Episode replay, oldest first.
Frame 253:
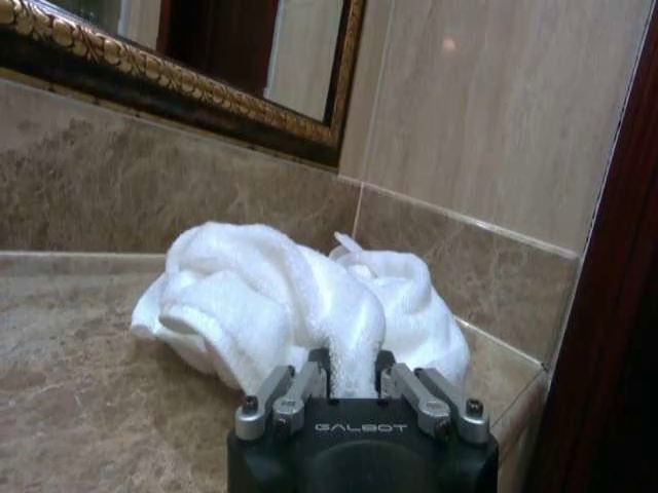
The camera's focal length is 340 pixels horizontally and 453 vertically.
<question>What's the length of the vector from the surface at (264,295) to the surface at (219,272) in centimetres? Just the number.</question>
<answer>3.5</answer>
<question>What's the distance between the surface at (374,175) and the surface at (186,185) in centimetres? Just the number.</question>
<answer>33.5</answer>
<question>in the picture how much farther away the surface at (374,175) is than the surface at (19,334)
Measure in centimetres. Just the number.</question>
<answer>41.5</answer>
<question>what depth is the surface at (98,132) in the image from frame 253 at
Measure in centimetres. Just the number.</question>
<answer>31.9</answer>
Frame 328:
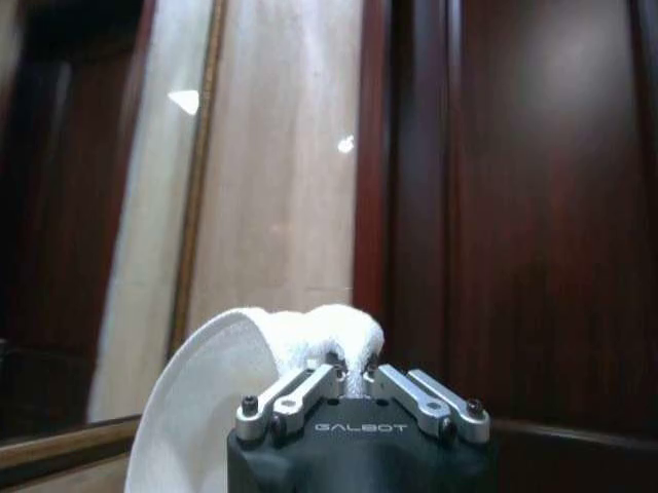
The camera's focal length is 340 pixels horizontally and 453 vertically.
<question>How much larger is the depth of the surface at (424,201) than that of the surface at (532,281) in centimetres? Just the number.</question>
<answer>11.7</answer>
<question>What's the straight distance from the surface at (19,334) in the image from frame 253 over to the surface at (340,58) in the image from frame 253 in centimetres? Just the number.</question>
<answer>45.2</answer>
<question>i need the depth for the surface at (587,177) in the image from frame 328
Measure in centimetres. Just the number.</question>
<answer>71.7</answer>
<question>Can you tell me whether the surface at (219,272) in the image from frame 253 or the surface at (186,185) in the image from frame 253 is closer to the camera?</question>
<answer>surface at (219,272) in the image from frame 253</answer>
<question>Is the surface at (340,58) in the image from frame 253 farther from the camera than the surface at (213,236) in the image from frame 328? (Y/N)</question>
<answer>N</answer>
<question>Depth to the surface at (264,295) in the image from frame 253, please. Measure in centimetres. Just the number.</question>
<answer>20.8</answer>
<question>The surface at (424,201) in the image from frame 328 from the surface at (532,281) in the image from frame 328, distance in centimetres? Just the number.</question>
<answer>27.3</answer>
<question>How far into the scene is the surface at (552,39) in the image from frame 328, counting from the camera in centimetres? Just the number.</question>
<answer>79.9</answer>
